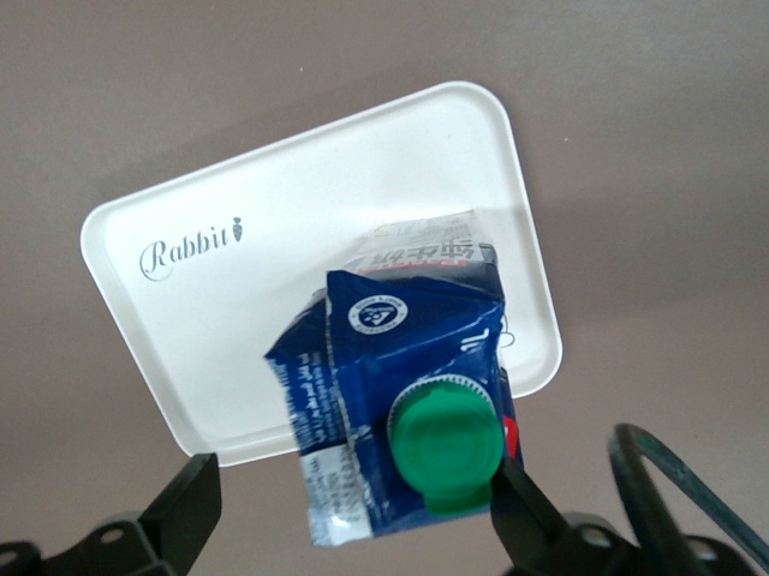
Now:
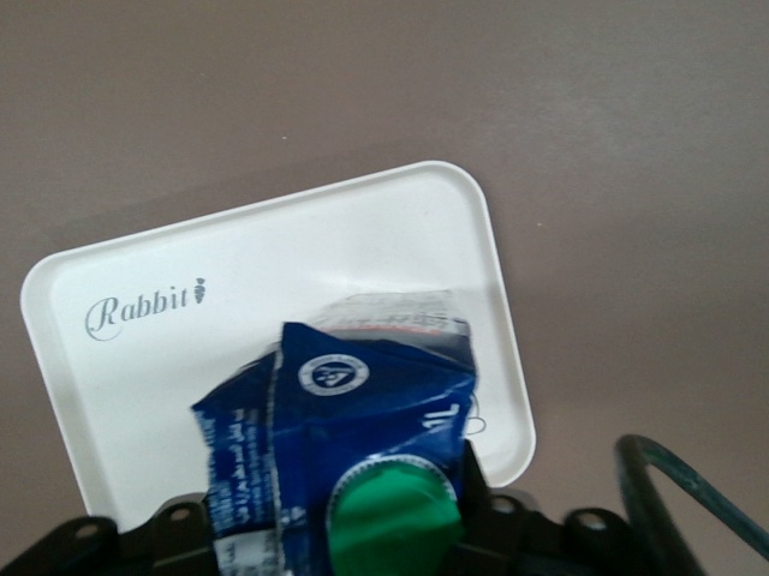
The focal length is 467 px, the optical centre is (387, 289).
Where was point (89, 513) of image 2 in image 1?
[171, 428]
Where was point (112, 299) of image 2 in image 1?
[160, 242]
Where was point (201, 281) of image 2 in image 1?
[237, 220]
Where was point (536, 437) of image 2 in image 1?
[563, 348]
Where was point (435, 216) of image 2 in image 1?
[458, 139]
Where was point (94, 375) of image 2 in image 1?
[155, 311]
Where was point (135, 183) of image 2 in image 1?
[163, 129]
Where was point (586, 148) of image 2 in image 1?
[618, 51]
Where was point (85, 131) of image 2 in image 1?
[109, 80]
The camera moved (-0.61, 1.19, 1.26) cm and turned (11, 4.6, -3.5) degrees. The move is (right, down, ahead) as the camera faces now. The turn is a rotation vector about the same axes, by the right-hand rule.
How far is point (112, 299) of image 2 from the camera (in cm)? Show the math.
Match in image 1: (160, 242)
Lens distortion: small
With the camera's turn undone = (160, 242) rotated by (-11, -4.6, 3.5) degrees = (113, 316)
Disparity in y = 316 - 299 = 17 px
Pixels from centre = 316 - 289 = 27 px
Depth = (focal length * move down - pixels from centre * move ahead) / disparity = (467 * 1.19 - 27 * 1.26) / 17 = (555.73 - 34.02) / 17 = 521.71 / 17 = 30.7 cm
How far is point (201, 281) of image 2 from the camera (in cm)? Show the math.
Match in image 1: (237, 220)
Lens distortion: small
With the camera's turn undone = (237, 220) rotated by (-11, -4.6, 3.5) degrees = (198, 299)
Disparity in y = 299 - 281 = 18 px
Pixels from centre = 299 - 289 = 10 px
Depth = (focal length * move down - pixels from centre * move ahead) / disparity = (467 * 1.19 - 10 * 1.26) / 18 = (555.73 - 12.6) / 18 = 543.13 / 18 = 30.2 cm
